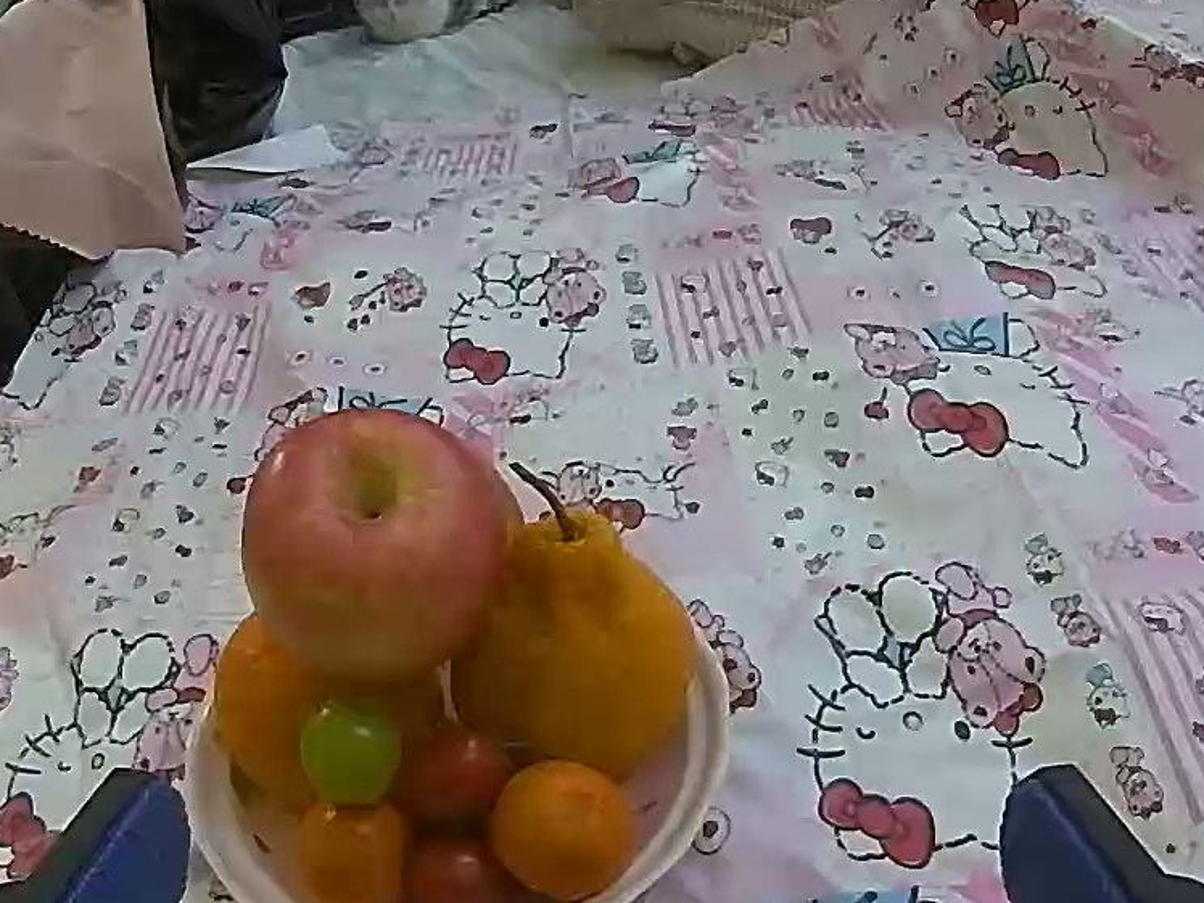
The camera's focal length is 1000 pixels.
Input: Compared with the spot now at the image centre, does the green grape @ (350, 749) slip out of the picture later or earlier when the camera turns right?
(A) earlier (B) later
Output: A
Input: If this picture were rotated 90 degrees clockwise, which of the red apple or the green grape @ (350, 749) would be further left?
(A) the green grape (B) the red apple
Output: A
Input: Which would take less wrapping paper to cover completely, the green grape @ (350, 749) or the red apple?
(A) the red apple (B) the green grape
Output: B
Input: To group a napkin with the green grape @ (350, 749), which side of the photo, right or left, should it be placed on?
(A) left (B) right
Output: A
Input: If claim one is that the green grape @ (350, 749) is narrower than the red apple and claim two is that the green grape @ (350, 749) is wider than the red apple, which is mistaken, claim two or claim one?
(A) claim two (B) claim one
Output: A
